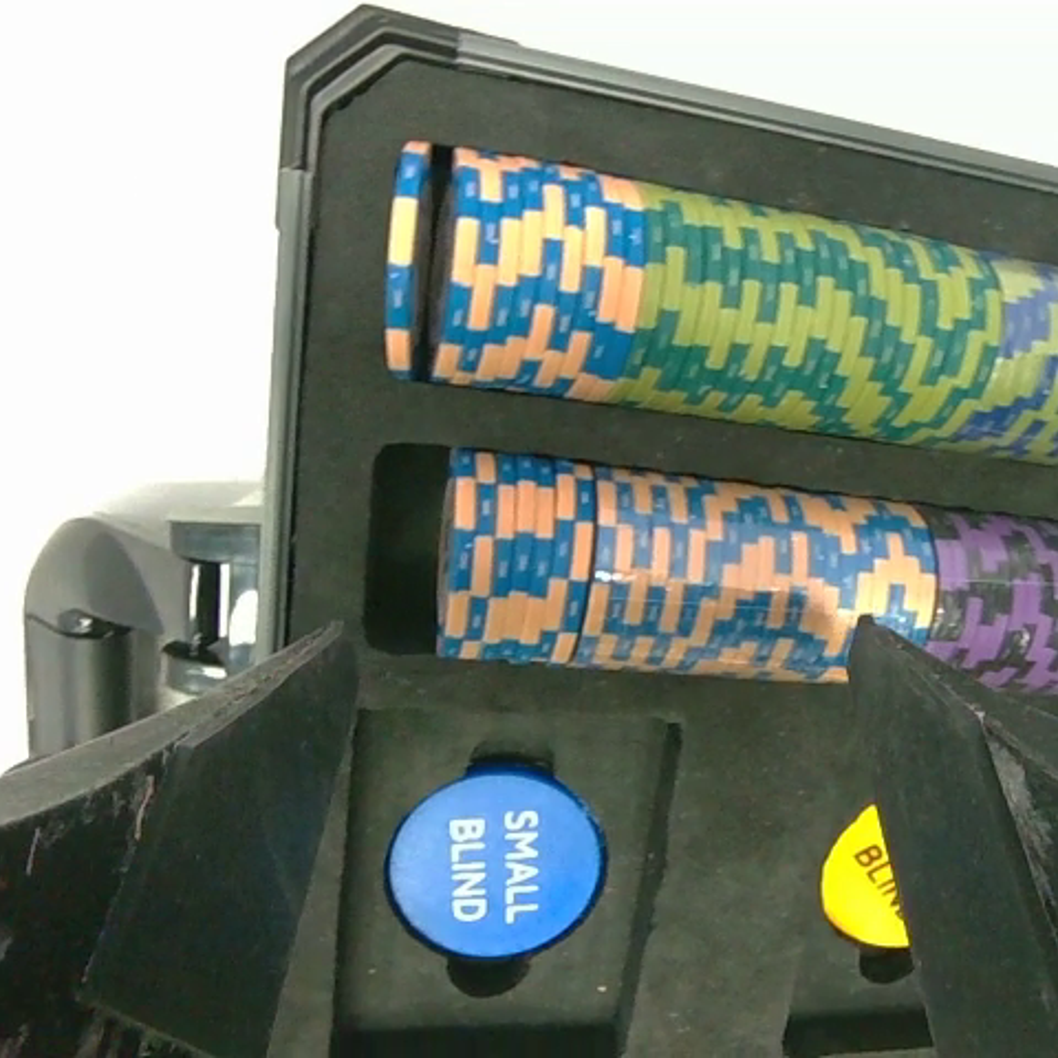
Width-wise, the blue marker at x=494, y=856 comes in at 0.050 m.
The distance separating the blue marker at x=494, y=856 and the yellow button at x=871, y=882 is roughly 0.097 m.
